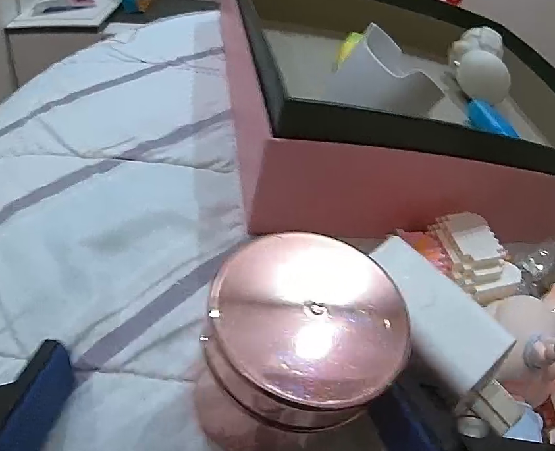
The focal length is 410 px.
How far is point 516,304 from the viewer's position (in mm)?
123

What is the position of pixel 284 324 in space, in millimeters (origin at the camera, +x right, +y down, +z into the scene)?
(2, 20, 82)

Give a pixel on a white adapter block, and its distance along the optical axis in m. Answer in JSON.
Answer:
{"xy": [444, 328], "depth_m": 0.100}

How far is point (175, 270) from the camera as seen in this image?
0.136 m

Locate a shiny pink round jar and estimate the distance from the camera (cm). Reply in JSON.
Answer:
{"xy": [305, 347], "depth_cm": 7.9}

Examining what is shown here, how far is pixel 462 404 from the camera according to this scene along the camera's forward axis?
0.096m

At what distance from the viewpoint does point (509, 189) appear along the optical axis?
0.525 ft

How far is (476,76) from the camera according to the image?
269 millimetres

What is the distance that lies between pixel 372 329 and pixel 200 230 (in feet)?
0.279

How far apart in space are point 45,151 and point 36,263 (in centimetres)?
6.4

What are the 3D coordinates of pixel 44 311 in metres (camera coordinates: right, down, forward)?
(-0.074, 0.028, 0.112)

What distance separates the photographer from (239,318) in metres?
0.080

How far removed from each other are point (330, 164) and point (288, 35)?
7.93 inches

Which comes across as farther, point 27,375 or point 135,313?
point 135,313

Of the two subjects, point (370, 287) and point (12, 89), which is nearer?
point (370, 287)

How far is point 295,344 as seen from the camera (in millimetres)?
79

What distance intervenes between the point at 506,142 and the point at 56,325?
176mm

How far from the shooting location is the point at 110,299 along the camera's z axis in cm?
12.2

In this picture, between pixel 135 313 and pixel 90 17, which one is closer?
pixel 135 313
